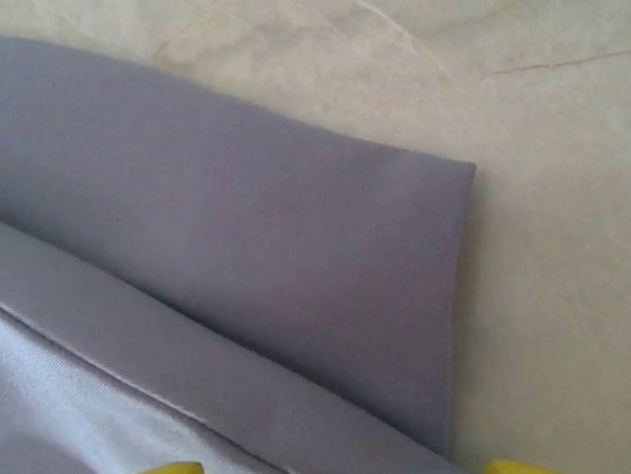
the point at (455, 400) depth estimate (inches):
4.4
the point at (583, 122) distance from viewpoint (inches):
4.0
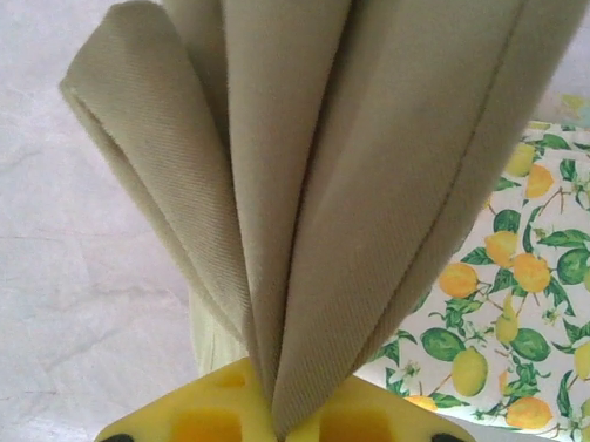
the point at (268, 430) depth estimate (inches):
2.6
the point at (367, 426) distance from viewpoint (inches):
2.8
